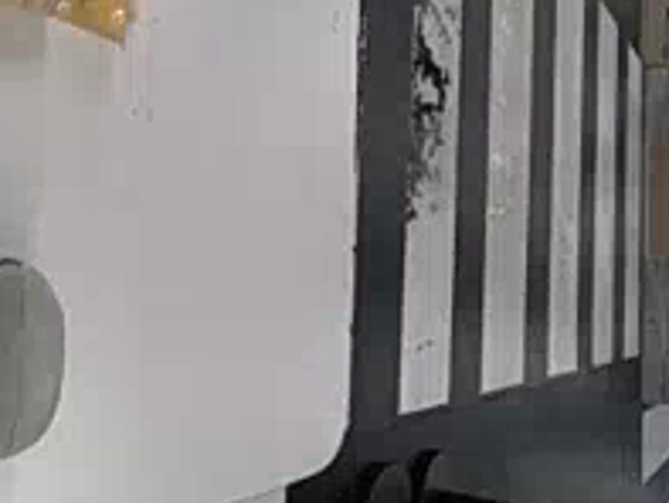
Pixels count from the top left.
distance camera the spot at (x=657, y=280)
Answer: about 632 cm
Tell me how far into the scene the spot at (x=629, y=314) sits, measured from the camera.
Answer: about 565 cm
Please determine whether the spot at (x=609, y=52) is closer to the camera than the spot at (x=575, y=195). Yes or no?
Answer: no
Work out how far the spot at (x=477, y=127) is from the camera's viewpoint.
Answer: about 297 cm
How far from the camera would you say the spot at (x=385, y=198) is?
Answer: about 230 cm
